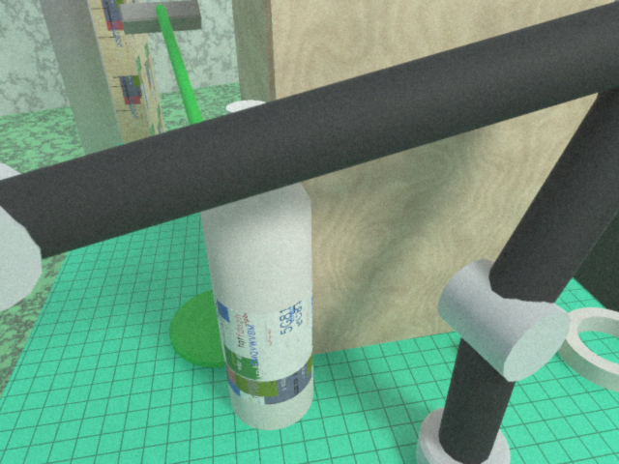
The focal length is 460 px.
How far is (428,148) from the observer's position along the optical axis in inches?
16.50

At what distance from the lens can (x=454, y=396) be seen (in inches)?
14.29

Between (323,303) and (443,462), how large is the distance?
188 millimetres

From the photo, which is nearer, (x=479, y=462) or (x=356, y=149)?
(x=356, y=149)

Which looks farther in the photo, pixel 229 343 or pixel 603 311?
pixel 603 311

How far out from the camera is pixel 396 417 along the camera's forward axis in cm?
46.4

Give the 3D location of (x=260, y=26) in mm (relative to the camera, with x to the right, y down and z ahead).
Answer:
(-41, -171, 380)

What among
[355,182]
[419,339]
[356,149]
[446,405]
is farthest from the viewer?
[419,339]

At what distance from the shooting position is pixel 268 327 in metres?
0.378

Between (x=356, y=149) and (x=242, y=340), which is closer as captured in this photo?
(x=356, y=149)

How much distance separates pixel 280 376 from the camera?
16.30 inches

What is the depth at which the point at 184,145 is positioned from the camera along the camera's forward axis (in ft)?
0.733

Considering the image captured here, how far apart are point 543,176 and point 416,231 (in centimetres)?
13.9

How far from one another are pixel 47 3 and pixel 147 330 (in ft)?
5.244

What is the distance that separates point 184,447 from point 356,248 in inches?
10.03

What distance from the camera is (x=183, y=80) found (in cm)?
42.1

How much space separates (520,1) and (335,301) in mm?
323

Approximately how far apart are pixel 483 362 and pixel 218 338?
313 mm

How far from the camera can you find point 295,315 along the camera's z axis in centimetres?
38.5

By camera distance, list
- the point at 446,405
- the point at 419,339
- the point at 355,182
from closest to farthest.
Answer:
1. the point at 446,405
2. the point at 355,182
3. the point at 419,339

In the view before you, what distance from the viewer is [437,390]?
491 mm

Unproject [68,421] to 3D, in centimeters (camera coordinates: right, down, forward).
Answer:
(-24.5, 19.3, 46.4)

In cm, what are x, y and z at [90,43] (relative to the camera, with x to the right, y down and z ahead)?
(-82.7, -71.4, 172.5)
